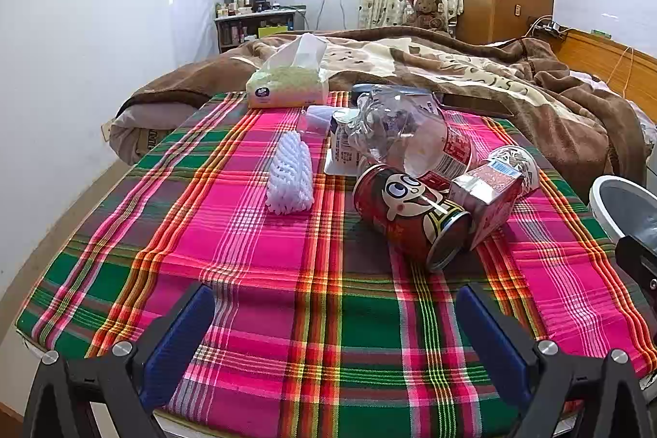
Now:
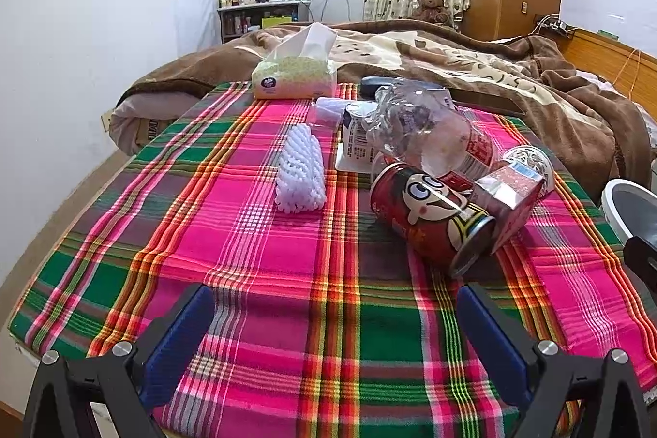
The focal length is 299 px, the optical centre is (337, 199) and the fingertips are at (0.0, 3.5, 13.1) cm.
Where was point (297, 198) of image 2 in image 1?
[286, 200]
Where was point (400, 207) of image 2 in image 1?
[380, 205]
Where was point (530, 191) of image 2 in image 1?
[506, 187]
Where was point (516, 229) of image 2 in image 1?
[497, 225]
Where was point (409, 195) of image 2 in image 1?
[388, 194]
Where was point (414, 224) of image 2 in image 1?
[392, 220]
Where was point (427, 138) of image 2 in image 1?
[408, 141]
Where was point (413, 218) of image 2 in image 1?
[391, 214]
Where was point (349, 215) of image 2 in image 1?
[335, 215]
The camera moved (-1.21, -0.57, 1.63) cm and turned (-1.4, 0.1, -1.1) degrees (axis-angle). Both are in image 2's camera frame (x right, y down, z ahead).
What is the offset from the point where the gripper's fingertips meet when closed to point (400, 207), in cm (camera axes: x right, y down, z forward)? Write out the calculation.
Match in image 1: (380, 205)
Lens distortion: small
Without the rotation = (380, 205) rotated by (1.4, -0.1, 1.1) degrees = (379, 199)
Parallax in x = 379 − 400 = -21 px
Pixels from centre = 379 − 337 = 42 px
Depth = (focal length × move right − pixels from centre × move ahead) / parallax = (299 × (-1.21) − 42 × 1.63) / (-21) = (-361.79 − 68.46) / (-21) = -430.25 / (-21) = 20.5 cm
Right of the camera = (x − centre x) × depth / focal length = (400 − 337) × 20.5 / 299 = 4.3 cm
Down from the camera = (y − centre y) × depth / focal length = (207 − 199) × 20.5 / 299 = 0.5 cm
From the fingertips = (right, down, depth) − fingertips = (4.3, 0.5, 20.5) − (0.0, 3.5, 13.1) = (4.3, -3.0, 7.4) cm
Would closing now pinch that exact spot? no
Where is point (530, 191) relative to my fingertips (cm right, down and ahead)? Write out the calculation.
Match in image 1: (506, 187)
Lens distortion: too large to triangulate
Estimated depth ≈ 19.0 cm
Right of the camera ≈ 14.5 cm
Down from the camera ≈ -0.6 cm
From the fingertips = (right, down, depth) − fingertips = (14.5, -0.6, 19.0) − (0.0, 3.5, 13.1) = (14.5, -4.1, 5.9) cm
Would closing now pinch that exact spot? no
